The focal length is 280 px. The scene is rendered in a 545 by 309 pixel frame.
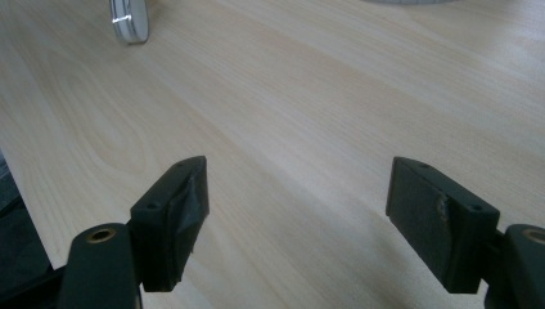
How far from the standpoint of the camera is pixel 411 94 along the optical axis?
0.151m

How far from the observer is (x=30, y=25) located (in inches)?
10.64

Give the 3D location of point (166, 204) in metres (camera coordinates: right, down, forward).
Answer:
(-0.025, 0.012, 0.067)

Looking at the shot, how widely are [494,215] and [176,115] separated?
0.163 m

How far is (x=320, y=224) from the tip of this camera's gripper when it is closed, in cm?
3.3

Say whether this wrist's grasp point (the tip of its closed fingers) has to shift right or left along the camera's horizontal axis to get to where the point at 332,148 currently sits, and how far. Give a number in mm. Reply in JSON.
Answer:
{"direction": "right", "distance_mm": 22}

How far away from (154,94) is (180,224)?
14.2cm

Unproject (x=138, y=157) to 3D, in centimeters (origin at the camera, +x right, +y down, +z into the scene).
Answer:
(-8.0, 0.2, 16.7)

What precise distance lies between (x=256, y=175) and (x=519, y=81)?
0.470 feet

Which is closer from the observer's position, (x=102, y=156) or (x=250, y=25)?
(x=102, y=156)

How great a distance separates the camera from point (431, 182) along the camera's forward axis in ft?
0.252

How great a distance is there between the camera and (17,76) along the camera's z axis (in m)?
0.233

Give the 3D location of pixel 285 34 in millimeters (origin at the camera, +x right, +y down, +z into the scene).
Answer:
(10, -83, 192)

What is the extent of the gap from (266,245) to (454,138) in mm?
104

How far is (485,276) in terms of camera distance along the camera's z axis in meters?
0.066

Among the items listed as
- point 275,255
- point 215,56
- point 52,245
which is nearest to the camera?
point 275,255

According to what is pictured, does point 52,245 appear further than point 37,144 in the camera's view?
No

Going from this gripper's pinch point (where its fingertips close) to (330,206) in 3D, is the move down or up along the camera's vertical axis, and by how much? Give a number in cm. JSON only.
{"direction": "down", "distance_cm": 1.8}

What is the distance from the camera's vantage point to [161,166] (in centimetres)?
16.1

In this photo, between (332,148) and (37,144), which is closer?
(332,148)

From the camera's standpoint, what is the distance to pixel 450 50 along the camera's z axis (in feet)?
0.523

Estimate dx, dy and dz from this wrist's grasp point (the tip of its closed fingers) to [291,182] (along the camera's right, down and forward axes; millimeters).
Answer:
(1, 7, 28)

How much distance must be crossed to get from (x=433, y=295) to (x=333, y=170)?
0.065 m

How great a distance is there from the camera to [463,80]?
14.8 centimetres

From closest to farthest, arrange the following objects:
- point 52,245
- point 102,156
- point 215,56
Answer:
1. point 52,245
2. point 102,156
3. point 215,56

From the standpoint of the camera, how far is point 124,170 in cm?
16.5

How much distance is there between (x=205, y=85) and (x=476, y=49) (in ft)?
0.533
